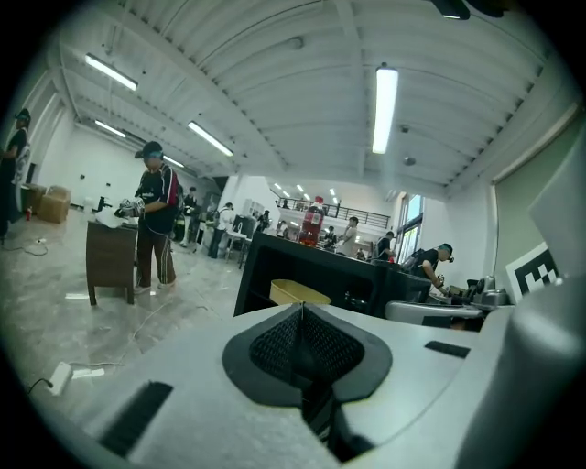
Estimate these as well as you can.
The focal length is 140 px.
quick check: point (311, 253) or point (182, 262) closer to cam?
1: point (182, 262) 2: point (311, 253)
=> 2: point (311, 253)
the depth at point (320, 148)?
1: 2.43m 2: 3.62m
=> 1: 2.43m
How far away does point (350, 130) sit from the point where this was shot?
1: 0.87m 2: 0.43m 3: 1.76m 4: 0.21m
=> 3: 1.76m
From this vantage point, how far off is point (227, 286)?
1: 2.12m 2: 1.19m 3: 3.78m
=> 1: 2.12m
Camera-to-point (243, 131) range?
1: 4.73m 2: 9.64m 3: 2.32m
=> 3: 2.32m
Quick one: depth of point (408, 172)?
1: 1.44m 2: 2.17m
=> 2: 2.17m
